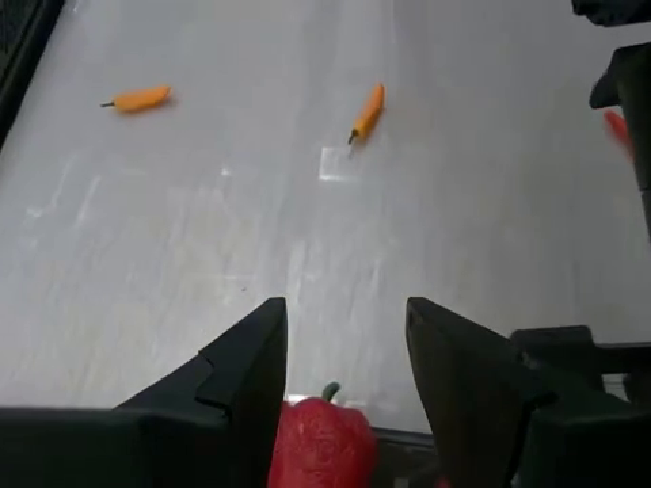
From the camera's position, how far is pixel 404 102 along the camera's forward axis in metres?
0.390

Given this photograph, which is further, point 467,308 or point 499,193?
point 499,193

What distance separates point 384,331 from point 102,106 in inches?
13.17

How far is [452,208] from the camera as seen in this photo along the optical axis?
34.8 cm

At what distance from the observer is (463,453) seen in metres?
0.080

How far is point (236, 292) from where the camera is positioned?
1.094 ft

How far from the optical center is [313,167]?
37.1cm

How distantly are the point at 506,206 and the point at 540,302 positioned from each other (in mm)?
78

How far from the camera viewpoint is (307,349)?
1.030 ft

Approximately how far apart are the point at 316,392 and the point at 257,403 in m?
0.244

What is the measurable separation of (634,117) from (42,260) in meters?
0.403

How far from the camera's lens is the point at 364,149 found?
0.374m

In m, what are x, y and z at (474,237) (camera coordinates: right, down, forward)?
(0.112, -0.005, 0.338)

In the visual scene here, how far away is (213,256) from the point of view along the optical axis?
0.346 m

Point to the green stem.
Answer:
(331, 393)

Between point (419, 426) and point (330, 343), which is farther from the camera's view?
point (330, 343)

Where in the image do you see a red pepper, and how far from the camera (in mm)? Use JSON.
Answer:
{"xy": [318, 445], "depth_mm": 182}

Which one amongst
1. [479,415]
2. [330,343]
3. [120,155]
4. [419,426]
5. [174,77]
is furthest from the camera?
[174,77]

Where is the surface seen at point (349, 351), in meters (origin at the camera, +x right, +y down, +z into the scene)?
(0.016, 0.076, 0.311)
